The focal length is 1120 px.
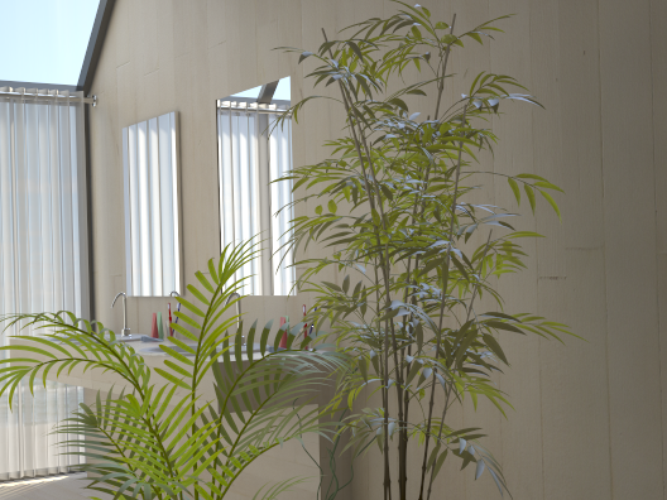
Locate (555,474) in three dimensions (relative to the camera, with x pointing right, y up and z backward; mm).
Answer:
(632, -639, -3166)

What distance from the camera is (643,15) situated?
2877 mm

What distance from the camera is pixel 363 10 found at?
3.96 meters

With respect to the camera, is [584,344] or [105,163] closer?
[584,344]

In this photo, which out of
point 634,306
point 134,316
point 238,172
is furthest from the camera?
point 134,316

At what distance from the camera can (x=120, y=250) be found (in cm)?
592

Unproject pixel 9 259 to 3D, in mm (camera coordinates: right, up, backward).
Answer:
(-1710, -51, -5922)

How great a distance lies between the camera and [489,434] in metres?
3.41

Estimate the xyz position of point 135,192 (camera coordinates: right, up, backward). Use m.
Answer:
(-1.00, 0.29, -5.68)

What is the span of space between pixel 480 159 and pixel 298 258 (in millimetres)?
1142

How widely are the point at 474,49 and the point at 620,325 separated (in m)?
1.01

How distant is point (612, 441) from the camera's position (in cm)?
298

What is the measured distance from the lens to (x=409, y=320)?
291 cm

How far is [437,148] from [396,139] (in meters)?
0.10

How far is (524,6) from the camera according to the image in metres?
3.26

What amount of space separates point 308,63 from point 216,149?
0.83 meters

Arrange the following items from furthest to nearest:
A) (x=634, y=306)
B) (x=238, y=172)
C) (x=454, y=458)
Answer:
(x=238, y=172), (x=454, y=458), (x=634, y=306)

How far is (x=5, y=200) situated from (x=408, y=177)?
362 centimetres

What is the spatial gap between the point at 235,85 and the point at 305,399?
152 cm

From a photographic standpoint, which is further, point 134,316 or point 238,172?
point 134,316

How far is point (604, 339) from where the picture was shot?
3003 millimetres

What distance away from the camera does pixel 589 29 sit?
304cm
